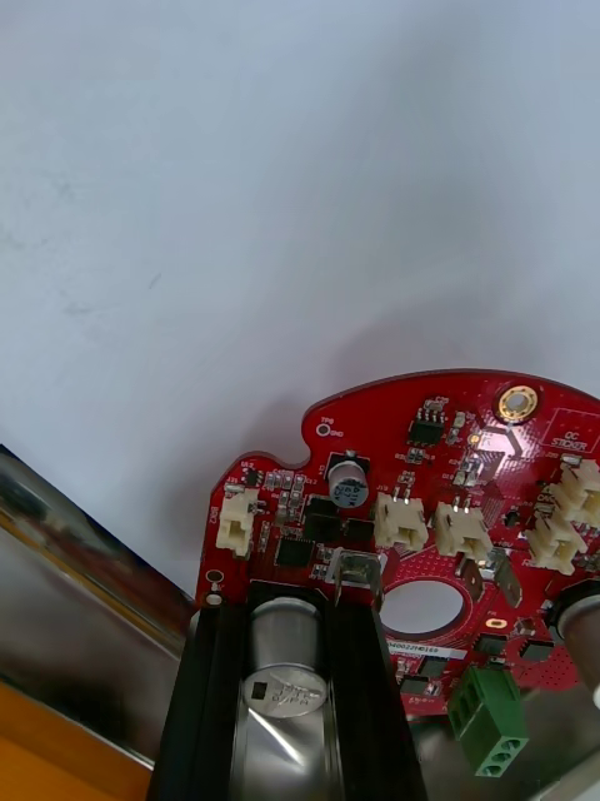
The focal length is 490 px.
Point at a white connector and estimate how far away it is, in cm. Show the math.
Location: (236, 518)
Edge pixels: (232, 549), (240, 494)
Apparent size = √((240 - 232)² + (549 - 494)²) = 56 px
Actual size ≈ 1.1 cm
Depth = focal length × actual size / apparent size = 490 × 1.1 / 56 = 9.6 cm
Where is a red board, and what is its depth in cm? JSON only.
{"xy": [518, 468], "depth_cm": 9.5}
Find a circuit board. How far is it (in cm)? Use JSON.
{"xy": [500, 457], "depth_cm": 9.4}
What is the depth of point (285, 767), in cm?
12.9
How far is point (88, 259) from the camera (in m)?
0.092
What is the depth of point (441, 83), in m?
0.093
